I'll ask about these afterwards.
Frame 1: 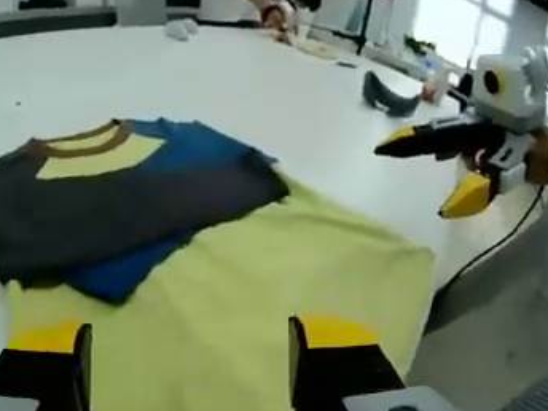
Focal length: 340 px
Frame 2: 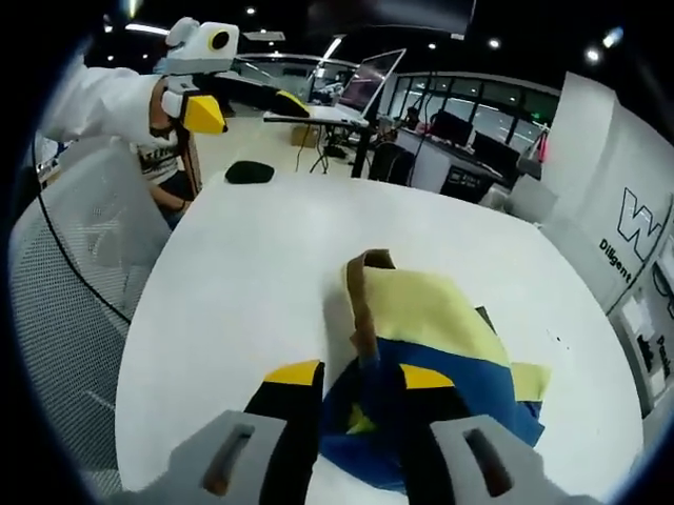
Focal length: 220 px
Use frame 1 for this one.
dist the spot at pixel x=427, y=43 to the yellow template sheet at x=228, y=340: 412.6 cm
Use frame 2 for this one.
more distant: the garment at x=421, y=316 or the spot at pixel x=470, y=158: The spot at pixel x=470, y=158
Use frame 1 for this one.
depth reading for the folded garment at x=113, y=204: 28.2 cm
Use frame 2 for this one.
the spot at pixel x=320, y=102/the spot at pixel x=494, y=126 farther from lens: The spot at pixel x=320, y=102
